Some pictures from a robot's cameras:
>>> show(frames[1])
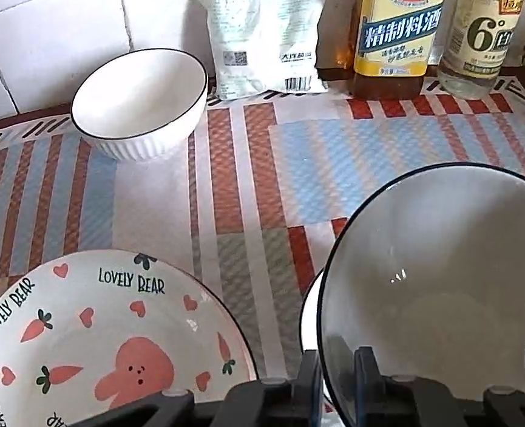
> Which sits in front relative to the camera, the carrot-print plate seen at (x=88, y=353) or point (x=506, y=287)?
point (x=506, y=287)
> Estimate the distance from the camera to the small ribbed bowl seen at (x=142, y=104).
404 mm
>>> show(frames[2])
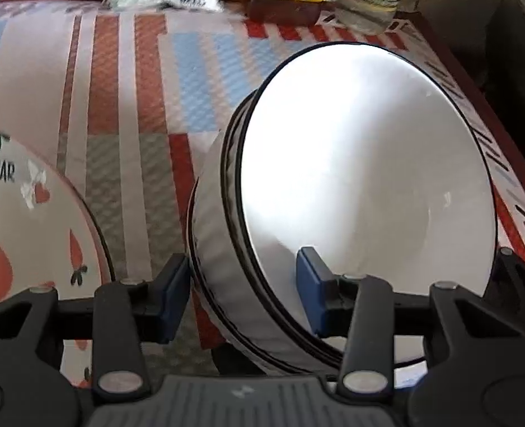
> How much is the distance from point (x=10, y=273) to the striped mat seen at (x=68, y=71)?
176 mm
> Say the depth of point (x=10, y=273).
170 mm
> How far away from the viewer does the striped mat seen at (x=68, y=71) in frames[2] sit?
278 mm
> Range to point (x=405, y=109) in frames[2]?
163 mm
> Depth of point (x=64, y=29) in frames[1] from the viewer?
394 mm
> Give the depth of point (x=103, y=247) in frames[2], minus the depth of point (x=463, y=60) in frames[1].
-232 mm
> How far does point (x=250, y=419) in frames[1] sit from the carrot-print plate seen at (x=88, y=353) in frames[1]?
227 mm
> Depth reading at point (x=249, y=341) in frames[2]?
137 mm
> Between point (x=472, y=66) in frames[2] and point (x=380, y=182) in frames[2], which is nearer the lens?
point (x=380, y=182) in frames[2]
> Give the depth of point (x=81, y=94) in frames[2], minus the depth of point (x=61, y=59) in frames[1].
-150 mm
